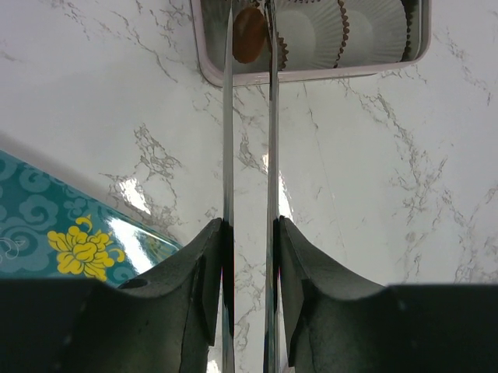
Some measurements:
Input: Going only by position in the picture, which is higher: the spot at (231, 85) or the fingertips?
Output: the spot at (231, 85)
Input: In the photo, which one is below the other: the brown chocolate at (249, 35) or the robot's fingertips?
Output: the robot's fingertips
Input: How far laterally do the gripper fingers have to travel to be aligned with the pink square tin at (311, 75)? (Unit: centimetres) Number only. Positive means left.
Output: -4.9
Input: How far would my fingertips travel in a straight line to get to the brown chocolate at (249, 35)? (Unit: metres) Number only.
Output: 0.132
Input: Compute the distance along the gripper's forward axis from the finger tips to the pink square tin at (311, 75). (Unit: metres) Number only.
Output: 0.145
